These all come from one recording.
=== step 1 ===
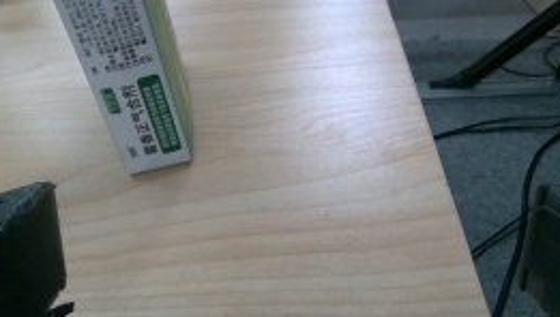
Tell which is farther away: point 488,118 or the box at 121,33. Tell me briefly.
Point 488,118, I'd say.
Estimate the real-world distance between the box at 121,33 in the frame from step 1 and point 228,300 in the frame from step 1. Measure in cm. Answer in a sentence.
It comes to 9.6 cm.
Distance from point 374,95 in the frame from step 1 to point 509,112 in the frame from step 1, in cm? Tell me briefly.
Close to 116.6 cm.
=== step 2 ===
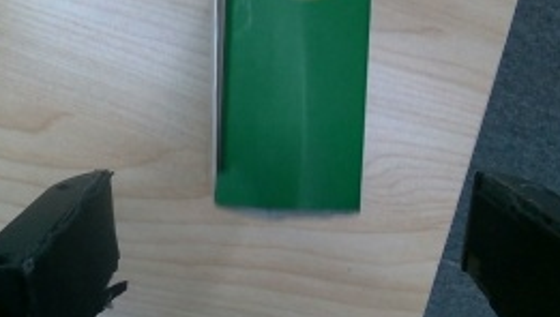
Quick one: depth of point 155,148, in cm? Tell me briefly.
Maybe 21.6 cm.
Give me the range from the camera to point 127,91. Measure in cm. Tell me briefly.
21.4 cm from the camera.
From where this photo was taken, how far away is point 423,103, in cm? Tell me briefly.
Somewhere near 24.2 cm.
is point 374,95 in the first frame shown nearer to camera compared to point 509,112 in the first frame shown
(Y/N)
Y
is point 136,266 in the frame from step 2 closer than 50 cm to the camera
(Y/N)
Y
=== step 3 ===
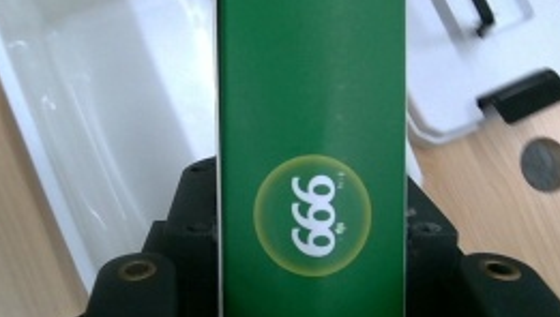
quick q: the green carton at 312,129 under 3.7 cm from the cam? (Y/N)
N
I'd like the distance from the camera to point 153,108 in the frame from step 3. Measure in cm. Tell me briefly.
About 35.4 cm from the camera.
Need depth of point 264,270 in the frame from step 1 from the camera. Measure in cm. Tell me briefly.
About 15.3 cm from the camera.
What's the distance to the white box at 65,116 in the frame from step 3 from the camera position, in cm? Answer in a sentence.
It's roughly 33.8 cm from the lens.
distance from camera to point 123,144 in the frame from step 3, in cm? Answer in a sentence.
It's about 34.4 cm away.
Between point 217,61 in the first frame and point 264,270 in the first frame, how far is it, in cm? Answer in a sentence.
The distance is about 14.8 cm.
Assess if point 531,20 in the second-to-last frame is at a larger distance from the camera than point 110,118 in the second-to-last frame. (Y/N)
Y
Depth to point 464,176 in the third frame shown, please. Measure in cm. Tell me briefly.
40.2 cm.
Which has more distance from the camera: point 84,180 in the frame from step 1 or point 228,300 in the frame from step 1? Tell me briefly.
Point 84,180 in the frame from step 1, I'd say.
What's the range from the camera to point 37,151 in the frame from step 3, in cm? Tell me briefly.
Depth: 21.7 cm.
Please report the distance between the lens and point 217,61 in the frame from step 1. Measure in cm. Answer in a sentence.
It's roughly 26.5 cm from the lens.
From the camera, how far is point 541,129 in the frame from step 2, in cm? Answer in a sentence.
That's 99.3 cm.
